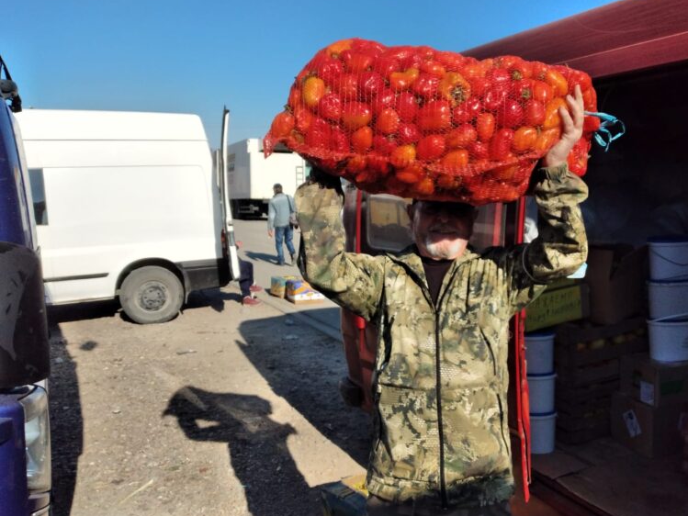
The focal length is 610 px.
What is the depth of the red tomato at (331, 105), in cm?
194.1
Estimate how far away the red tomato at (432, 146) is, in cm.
194.0
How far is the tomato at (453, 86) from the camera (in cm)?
193.7
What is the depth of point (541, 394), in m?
3.893
